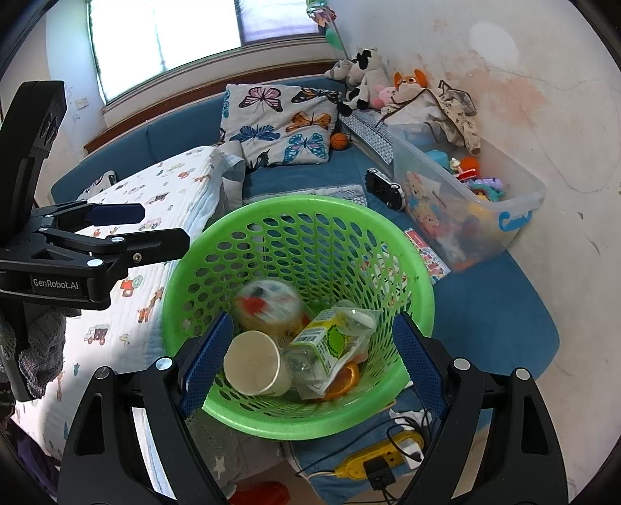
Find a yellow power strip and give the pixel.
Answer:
(355, 466)

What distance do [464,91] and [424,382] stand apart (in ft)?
2.914

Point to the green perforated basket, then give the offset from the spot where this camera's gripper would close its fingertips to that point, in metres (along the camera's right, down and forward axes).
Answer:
[388,233], offset (0.082, -0.055, 0.126)

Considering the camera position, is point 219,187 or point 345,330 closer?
point 345,330

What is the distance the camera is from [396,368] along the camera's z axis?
0.540 feet

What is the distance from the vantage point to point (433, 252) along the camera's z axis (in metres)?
0.590

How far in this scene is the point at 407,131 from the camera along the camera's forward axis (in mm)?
644

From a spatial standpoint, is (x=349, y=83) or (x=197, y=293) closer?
(x=197, y=293)

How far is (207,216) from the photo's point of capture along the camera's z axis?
33.1 cm

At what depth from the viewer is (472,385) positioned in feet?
0.187

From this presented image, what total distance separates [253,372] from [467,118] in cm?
85.3

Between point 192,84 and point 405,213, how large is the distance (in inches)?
73.68

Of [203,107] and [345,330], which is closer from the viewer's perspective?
[345,330]

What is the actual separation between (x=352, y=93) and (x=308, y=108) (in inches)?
9.78

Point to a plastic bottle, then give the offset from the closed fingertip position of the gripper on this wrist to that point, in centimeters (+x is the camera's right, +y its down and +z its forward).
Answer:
(326, 342), offset (1.5, 7.4, 14.5)

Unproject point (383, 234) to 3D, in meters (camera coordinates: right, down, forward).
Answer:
(0.080, -0.019, 0.262)

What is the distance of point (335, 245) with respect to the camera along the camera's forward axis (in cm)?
33.2

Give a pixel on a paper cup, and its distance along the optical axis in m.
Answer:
[254, 363], 0.233 m

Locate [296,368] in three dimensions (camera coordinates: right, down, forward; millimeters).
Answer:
(-20, 145, 270)

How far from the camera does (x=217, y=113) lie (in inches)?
41.35

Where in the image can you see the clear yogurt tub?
(268, 301)

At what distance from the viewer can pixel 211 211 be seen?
1.166 feet

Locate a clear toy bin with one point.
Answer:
[465, 194]
